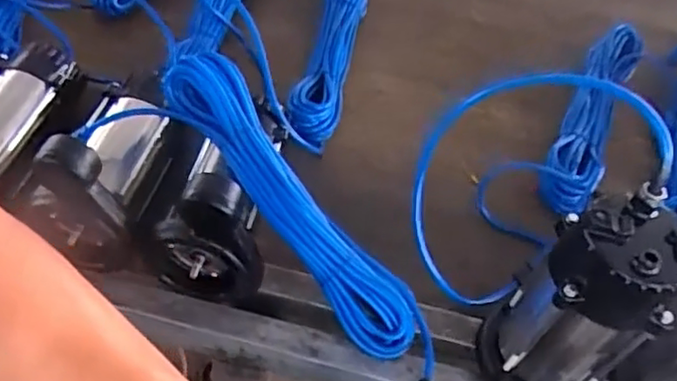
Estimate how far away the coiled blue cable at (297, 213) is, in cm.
65.8
